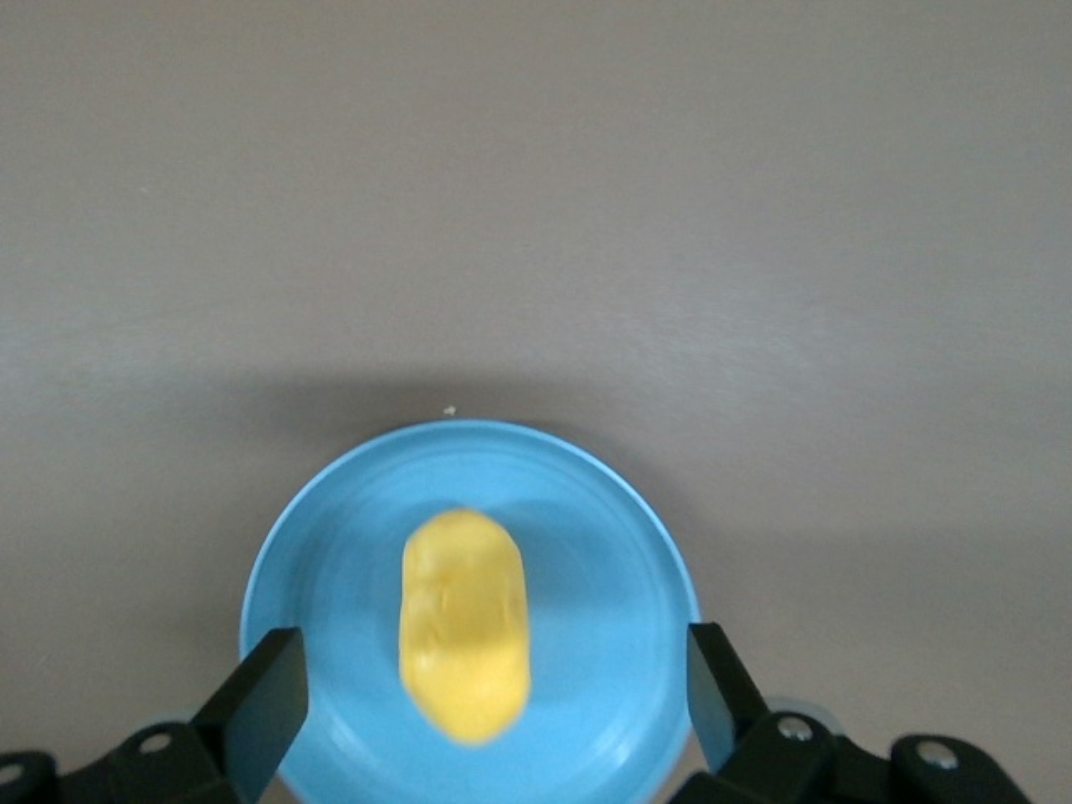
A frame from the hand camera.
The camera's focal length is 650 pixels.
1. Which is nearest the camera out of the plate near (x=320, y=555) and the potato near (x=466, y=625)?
potato
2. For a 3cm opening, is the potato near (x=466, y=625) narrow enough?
no
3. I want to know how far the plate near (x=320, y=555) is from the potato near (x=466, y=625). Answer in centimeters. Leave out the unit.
8.2
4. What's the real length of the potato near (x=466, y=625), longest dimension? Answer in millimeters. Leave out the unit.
91
